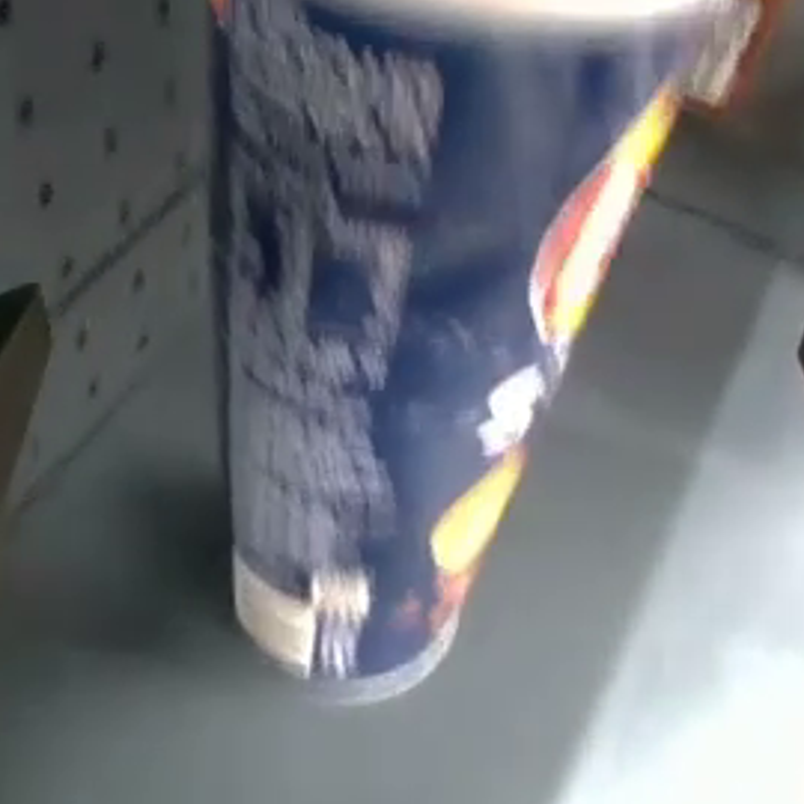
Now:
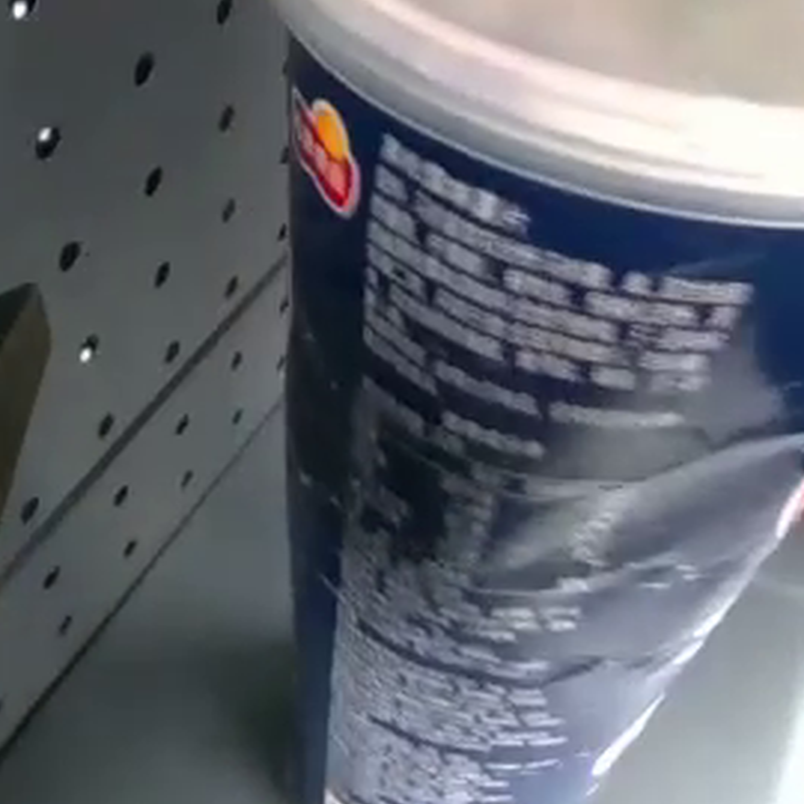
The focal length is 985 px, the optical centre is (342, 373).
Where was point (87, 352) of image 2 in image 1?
[43, 200]
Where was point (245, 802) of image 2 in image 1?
[186, 592]
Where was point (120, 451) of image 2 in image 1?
[81, 294]
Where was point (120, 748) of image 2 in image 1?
[83, 549]
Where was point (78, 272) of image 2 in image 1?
[35, 129]
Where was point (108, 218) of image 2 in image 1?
[58, 85]
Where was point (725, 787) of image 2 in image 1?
[598, 594]
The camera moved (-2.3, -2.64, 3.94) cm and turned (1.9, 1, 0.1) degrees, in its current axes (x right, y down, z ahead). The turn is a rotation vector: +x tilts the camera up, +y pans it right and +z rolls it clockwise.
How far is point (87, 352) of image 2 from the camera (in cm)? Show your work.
Same point in image 1: (43, 200)
Lens distortion: small
With the camera's turn undone = (43, 200) rotated by (-1.9, -1, -0.1) degrees = (25, 233)
Shift in y = 233 - 352 = -119 px
Pixels from centre = 233 - 373 = -140 px
Depth = (focal length * move down - pixels from centre * move ahead) / shift = (985 * (-2.64) - (-140) * 3.94) / (-119) = (-2600.4 - (-551.6)) / (-119) = -2048.8 / (-119) = 17.2 cm
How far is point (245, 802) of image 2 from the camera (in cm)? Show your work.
Same point in image 1: (186, 592)
Lens distortion: small
With the camera's turn undone = (186, 592) rotated by (-1.9, -1, -0.1) degrees = (167, 628)
Shift in y = 628 - 802 = -174 px
Pixels from centre = 628 - 373 = 255 px
Depth = (focal length * move down - pixels from centre * move ahead) / shift = (985 * (-2.64) - 255 * 3.94) / (-174) = (-2600.4 - 1004.7) / (-174) = -3605.1 / (-174) = 20.7 cm
